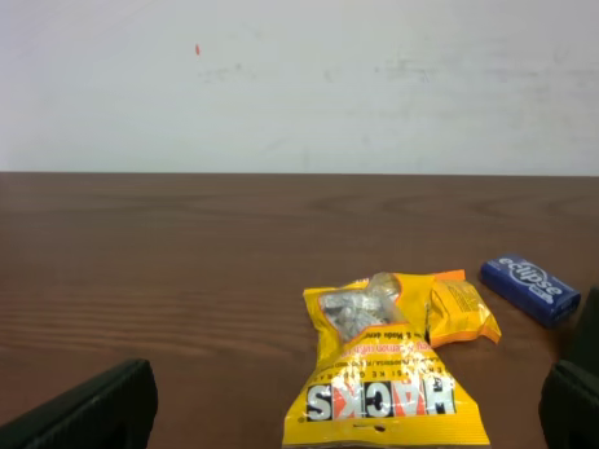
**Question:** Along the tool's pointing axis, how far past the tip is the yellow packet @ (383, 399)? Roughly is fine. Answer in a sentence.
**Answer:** The approach-axis offset between the TCP and the yellow packet @ (383, 399) is 4 inches.

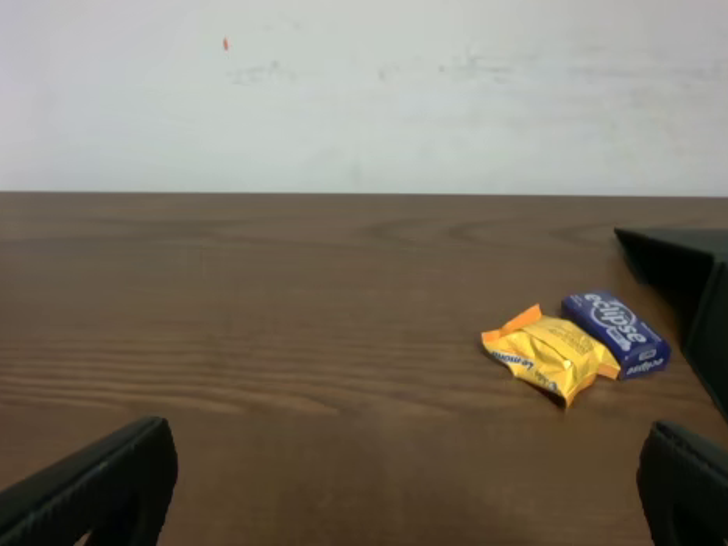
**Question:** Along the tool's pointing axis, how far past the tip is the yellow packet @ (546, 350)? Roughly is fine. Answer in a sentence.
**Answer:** The approach-axis offset between the TCP and the yellow packet @ (546, 350) is 8 inches.

